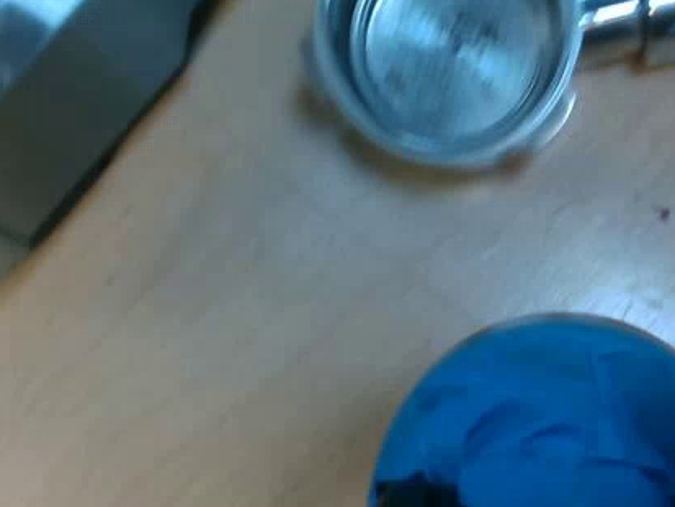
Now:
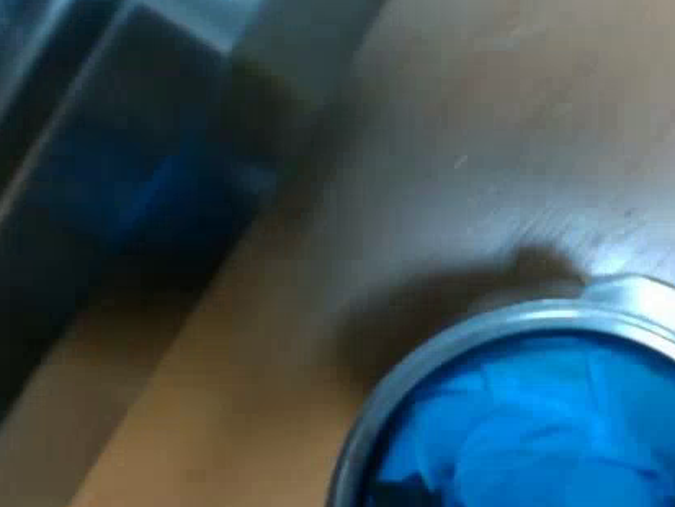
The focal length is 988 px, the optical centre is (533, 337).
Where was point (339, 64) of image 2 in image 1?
out of view
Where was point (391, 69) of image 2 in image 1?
out of view
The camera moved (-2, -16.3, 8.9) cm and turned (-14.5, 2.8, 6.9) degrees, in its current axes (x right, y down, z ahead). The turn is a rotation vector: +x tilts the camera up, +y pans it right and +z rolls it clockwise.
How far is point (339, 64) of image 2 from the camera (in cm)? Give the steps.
Same point in image 1: out of view, so can't triangulate
Depth ≈ 13.9 cm
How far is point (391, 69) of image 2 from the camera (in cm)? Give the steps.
Same point in image 1: out of view, so can't triangulate
Depth ≈ 14.1 cm
